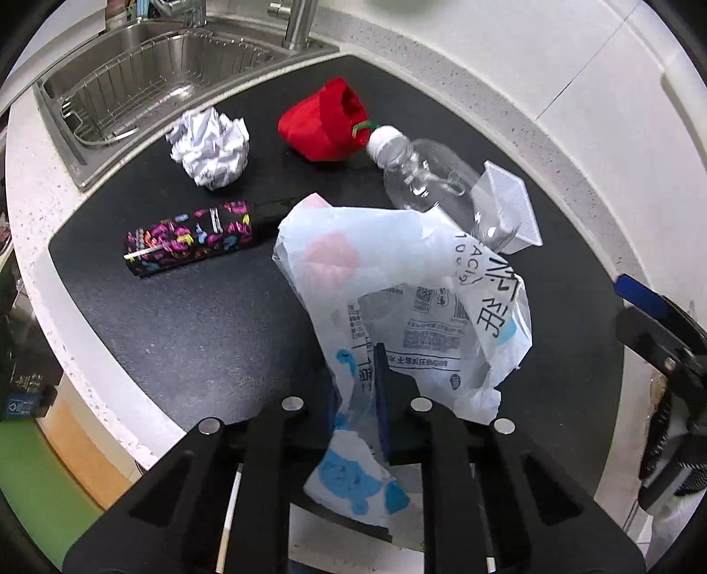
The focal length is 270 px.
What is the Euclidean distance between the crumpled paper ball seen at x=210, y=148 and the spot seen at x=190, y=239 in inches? 2 inches
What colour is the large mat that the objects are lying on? Black or dark grey
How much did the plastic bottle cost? The photo can't tell me what the bottle cost.
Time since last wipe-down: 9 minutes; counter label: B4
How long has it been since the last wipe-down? 9 minutes
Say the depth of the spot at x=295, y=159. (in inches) 8 inches
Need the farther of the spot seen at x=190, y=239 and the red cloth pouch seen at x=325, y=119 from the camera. The red cloth pouch
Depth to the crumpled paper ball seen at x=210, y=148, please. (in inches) 5 inches
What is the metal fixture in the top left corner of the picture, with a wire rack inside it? A kitchen sink
